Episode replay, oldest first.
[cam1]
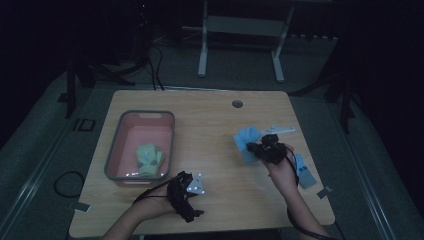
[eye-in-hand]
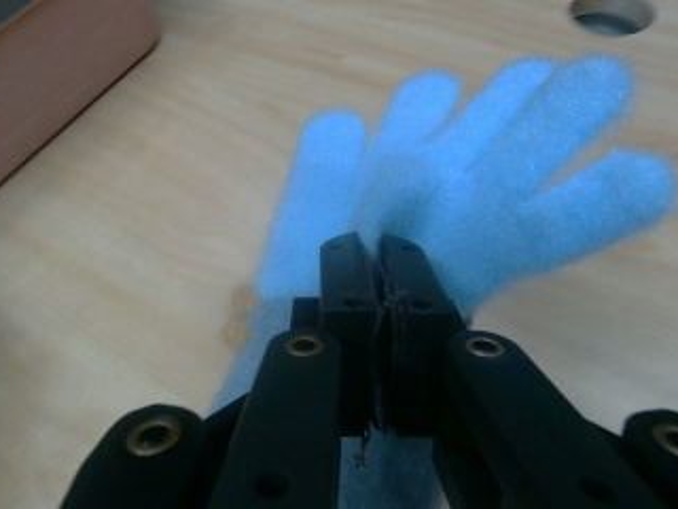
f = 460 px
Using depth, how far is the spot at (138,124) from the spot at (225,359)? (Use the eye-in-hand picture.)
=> 172 mm
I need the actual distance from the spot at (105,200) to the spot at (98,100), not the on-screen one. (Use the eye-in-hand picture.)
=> 89 mm
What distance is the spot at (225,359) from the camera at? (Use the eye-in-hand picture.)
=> 207 mm
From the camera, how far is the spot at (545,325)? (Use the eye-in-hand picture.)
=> 201 mm
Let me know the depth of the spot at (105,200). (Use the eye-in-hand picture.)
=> 260 mm
